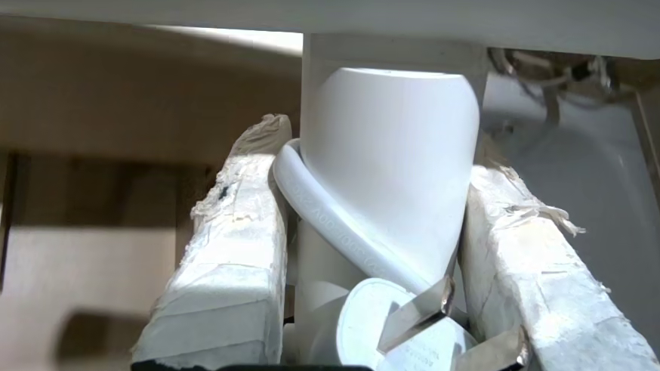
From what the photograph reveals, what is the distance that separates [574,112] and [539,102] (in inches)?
4.27

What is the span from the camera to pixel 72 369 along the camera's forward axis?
0.725 meters

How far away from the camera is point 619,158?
1051mm

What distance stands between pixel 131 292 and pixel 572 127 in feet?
2.951

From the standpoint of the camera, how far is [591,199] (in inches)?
41.49

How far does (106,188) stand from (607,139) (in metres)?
0.998

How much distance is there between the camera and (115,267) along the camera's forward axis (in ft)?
2.597

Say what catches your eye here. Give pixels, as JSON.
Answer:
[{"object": "dryer", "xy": [390, 144]}]

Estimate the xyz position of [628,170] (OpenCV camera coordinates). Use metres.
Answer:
(0.655, -0.033, 1.063)

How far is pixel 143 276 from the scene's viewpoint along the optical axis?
80.9 cm

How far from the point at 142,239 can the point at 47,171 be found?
0.184 m

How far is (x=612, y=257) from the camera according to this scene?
1042 mm

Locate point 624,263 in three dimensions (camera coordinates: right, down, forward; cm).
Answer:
(62.7, 16.5, 103.9)

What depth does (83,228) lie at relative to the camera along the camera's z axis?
0.781 meters

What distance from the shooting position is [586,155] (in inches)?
40.74
